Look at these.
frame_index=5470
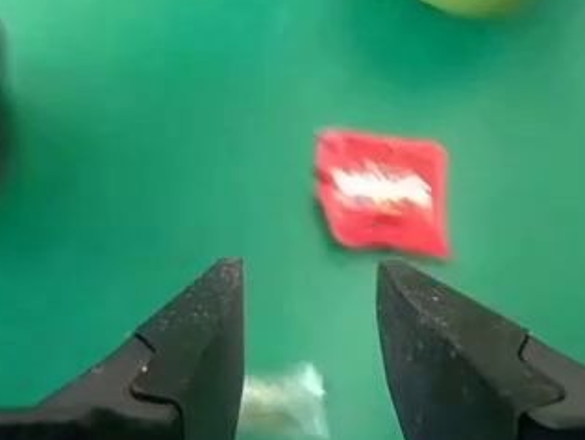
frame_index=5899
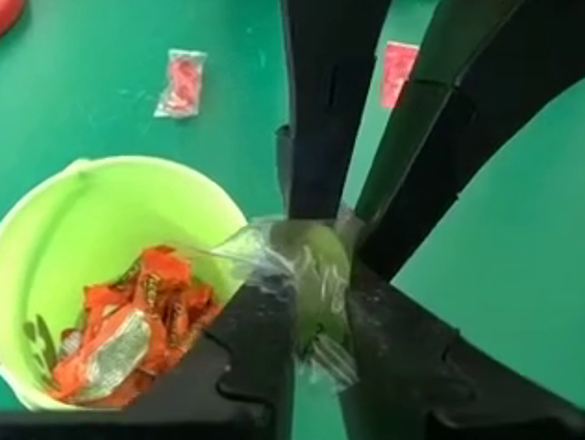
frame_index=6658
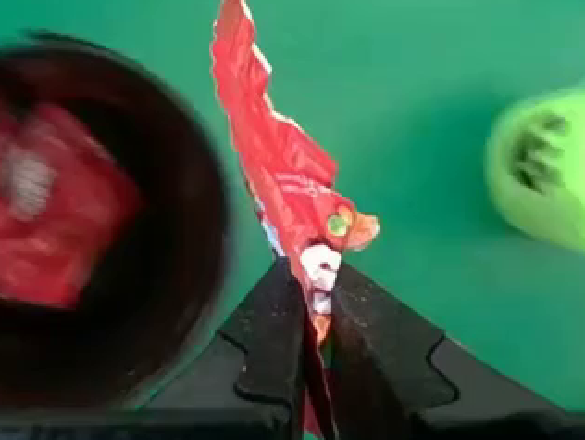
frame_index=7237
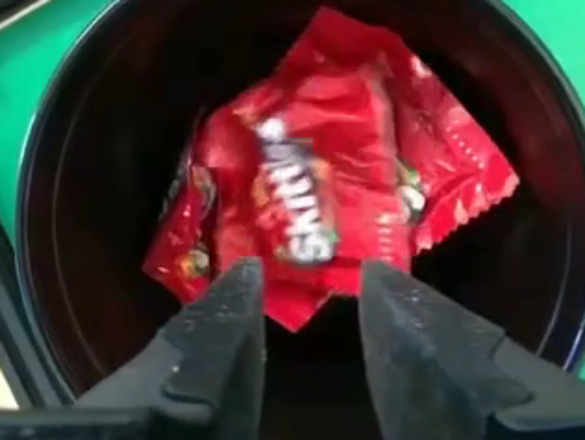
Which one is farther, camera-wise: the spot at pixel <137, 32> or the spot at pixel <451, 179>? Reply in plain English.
My answer is the spot at pixel <451, 179>.
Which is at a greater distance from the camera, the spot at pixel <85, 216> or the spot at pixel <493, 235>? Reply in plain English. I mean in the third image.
That's the spot at pixel <493, 235>.
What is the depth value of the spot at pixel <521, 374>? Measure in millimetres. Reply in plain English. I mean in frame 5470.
That's 68 mm.
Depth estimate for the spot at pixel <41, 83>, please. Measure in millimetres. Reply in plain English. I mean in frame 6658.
It's about 264 mm away.
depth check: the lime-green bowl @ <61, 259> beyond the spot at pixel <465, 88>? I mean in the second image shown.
Yes
